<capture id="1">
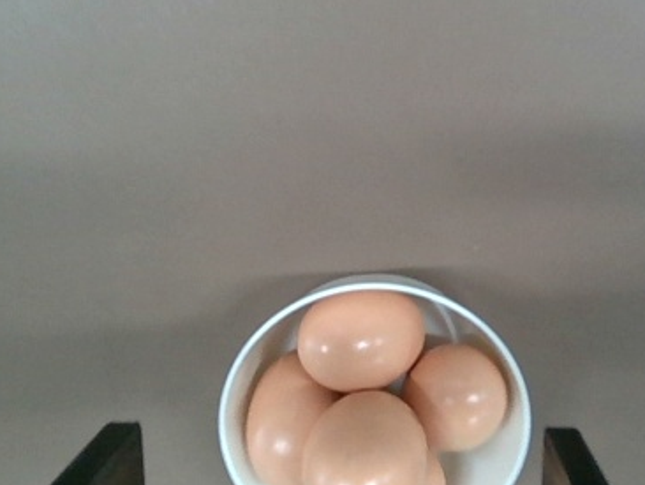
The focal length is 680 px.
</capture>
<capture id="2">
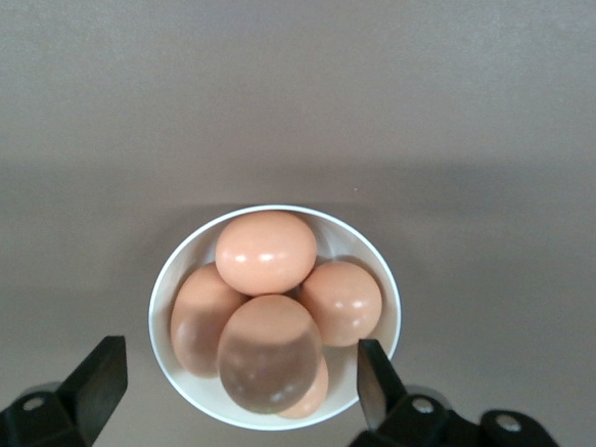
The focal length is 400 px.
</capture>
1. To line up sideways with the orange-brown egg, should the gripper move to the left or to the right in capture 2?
Left.
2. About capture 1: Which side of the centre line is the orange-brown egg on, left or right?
Right.
